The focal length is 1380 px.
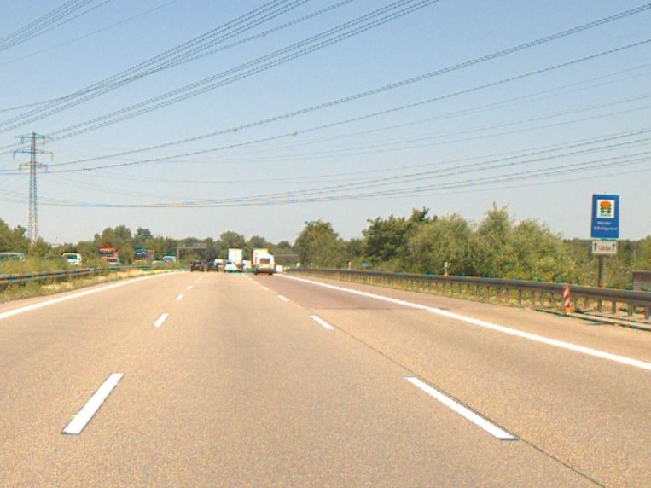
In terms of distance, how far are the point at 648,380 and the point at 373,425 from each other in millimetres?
5853

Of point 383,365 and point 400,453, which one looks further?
point 383,365

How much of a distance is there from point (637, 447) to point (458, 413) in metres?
2.44

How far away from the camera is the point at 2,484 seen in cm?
893

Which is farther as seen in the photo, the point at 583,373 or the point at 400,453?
the point at 583,373

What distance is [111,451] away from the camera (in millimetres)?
10561

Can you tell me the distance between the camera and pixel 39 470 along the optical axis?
31.5 feet

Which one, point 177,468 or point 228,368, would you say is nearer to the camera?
point 177,468

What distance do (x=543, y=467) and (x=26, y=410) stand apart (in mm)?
5395

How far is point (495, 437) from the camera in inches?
469

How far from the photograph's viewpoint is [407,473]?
32.1 feet

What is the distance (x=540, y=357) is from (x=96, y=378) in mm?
7428

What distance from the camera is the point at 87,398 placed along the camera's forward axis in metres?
14.2

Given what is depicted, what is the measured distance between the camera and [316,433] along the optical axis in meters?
11.8

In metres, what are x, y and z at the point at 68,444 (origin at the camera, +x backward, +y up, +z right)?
(-10.85, -1.52, -2.04)

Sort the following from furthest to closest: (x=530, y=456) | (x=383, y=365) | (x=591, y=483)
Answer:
(x=383, y=365) > (x=530, y=456) > (x=591, y=483)

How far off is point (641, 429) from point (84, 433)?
16.4 ft

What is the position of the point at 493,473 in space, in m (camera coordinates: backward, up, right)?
(-9.90, -1.56, 1.19)

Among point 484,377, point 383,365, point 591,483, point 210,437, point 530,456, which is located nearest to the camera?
point 591,483

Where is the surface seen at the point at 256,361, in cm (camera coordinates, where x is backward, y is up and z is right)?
(-1961, -159, -99)

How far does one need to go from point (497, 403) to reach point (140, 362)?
648cm

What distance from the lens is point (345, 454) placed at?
1066 centimetres

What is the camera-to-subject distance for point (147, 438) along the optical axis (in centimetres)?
1132
